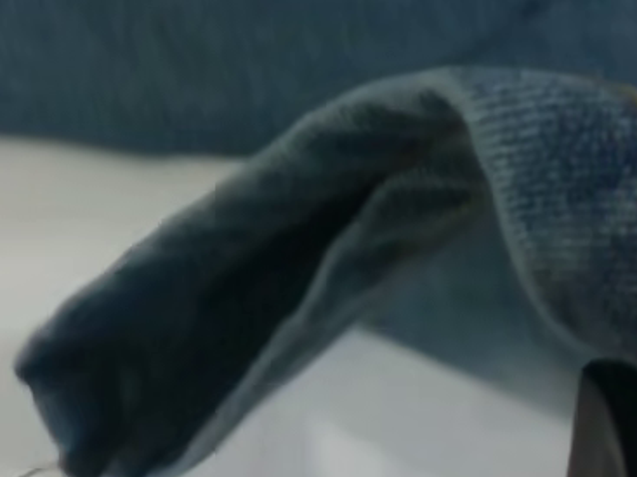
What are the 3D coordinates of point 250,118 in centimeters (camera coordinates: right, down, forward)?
(-2.0, -3.6, 31.5)

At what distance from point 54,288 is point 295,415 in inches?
3.03

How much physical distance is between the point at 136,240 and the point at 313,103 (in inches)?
2.64

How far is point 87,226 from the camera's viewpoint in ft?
0.990

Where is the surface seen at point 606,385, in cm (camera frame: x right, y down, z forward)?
(3.2, 1.6, 12.1)

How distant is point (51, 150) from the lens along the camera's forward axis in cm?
30.3

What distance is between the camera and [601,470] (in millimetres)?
117

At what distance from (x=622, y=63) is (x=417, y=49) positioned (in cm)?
6.6

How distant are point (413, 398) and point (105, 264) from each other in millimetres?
98

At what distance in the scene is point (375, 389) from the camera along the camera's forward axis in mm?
311

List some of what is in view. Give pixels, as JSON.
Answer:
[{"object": "leg", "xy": [410, 226]}]

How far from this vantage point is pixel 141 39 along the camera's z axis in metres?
0.311

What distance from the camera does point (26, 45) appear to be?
0.306m

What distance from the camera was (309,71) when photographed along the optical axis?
12.57 inches

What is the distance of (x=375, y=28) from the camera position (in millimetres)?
325
